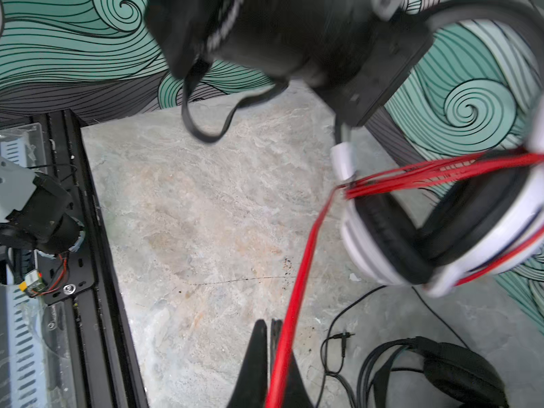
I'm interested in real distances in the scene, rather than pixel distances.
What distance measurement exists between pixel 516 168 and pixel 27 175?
48.0cm

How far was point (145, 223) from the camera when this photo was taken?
448 millimetres

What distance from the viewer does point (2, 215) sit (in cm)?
25.6

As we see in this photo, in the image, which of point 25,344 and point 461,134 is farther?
point 461,134

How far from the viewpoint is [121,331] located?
36.8 cm

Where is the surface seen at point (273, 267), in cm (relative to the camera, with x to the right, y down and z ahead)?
(0.2, 11.7, 45.6)

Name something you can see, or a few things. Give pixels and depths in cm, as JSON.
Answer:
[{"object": "white headphones", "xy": [444, 230], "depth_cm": 18.7}, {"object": "black headphones", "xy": [455, 374], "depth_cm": 35.1}]

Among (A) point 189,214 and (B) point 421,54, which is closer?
(B) point 421,54

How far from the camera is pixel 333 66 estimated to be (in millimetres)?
137

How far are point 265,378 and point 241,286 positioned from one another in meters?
0.38

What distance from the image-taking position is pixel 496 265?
17.7 cm

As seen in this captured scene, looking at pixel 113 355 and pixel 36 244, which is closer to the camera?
pixel 36 244

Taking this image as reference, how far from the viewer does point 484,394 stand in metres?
0.33

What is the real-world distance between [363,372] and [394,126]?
567 millimetres

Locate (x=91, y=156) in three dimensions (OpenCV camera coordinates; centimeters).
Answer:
(-39.3, -9.6, 49.1)

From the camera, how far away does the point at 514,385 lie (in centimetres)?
43.8

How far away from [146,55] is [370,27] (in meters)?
0.57

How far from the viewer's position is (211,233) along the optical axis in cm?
46.3
